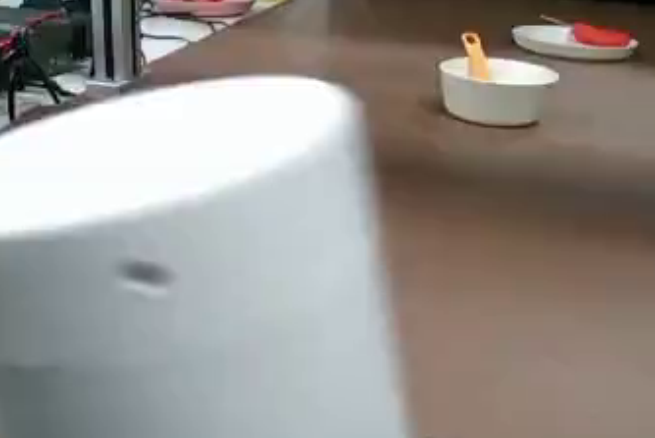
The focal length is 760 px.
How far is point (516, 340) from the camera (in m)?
0.39
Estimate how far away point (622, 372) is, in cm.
37.0
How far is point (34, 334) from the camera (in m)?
0.09
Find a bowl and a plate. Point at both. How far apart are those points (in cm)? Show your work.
Bowl: at (503, 101), depth ≈ 73.6 cm
Plate: at (542, 38), depth ≈ 113.8 cm
Gap across the image ≈ 23.2 cm
Depth gap = 113.8 − 73.6 = 40.2 cm
Total distance = √(gap across the image² + depth gap²) = √(23.2² + 40.2²) = 46.4 cm
